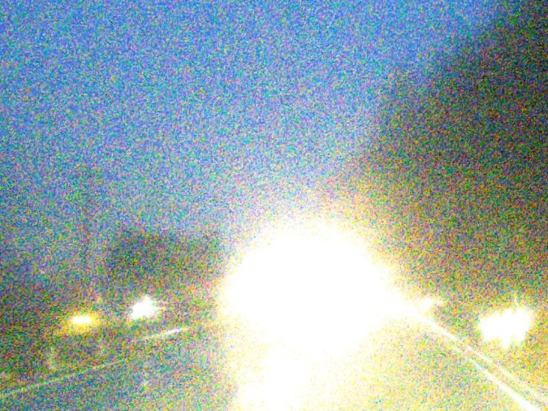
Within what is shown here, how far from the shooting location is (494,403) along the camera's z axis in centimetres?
1745

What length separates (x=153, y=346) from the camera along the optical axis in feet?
108

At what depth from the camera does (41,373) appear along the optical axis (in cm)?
2379

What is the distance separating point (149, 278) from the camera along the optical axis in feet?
107

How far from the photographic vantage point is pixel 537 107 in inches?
1497

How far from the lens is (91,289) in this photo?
5377 centimetres

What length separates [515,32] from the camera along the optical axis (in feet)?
150

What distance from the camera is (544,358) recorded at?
82.4ft

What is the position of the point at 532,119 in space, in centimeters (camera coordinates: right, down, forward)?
(885, -283, 4452)

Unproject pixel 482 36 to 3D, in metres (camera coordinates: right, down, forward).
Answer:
(7.18, -5.58, 45.10)

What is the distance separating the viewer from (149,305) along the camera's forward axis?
107 ft

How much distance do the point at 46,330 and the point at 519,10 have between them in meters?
23.8

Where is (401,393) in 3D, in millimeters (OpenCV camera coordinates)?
(1849, 2615, 18950)
